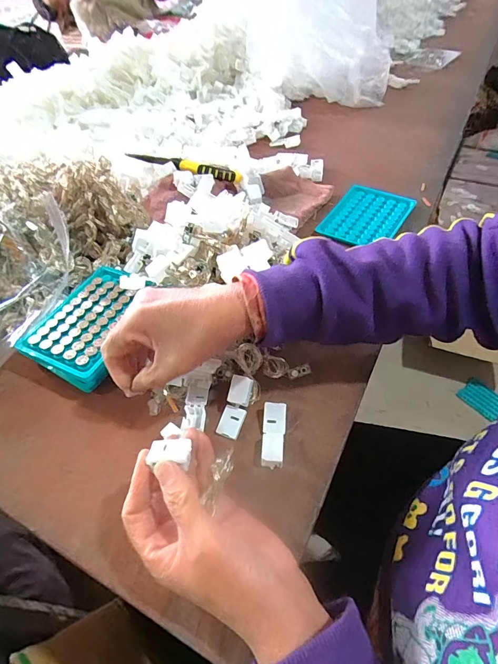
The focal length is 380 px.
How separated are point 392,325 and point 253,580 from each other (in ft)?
0.689

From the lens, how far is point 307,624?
0.214m

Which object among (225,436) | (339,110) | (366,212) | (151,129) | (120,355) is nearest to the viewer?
(120,355)

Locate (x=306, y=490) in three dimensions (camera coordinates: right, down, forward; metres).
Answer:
(0.045, 0.124, 0.296)

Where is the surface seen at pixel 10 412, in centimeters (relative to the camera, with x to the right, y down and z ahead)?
(-23.1, 7.8, 36.4)

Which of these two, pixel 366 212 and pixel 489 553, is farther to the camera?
pixel 366 212

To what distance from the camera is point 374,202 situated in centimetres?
54.7

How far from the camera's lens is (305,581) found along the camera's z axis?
9.59 inches

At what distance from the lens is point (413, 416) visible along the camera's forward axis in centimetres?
116.6

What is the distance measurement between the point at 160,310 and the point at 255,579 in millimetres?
180

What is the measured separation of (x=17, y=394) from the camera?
376 millimetres

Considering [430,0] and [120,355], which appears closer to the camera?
[120,355]

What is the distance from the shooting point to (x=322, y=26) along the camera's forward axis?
69.3 centimetres

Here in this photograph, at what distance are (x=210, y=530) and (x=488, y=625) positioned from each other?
15.3 cm

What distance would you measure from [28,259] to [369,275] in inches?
15.63

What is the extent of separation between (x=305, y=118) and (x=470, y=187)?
143.0 centimetres

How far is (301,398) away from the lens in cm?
34.8

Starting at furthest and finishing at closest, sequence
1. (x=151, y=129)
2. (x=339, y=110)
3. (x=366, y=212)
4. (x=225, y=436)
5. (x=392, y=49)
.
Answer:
1. (x=392, y=49)
2. (x=339, y=110)
3. (x=151, y=129)
4. (x=366, y=212)
5. (x=225, y=436)

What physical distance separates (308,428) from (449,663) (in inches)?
6.53

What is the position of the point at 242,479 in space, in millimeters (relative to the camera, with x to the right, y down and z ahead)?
(-5, 120, 307)

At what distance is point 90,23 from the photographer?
1.570 metres

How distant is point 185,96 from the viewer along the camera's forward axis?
0.787 meters

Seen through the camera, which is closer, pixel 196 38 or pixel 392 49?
pixel 196 38
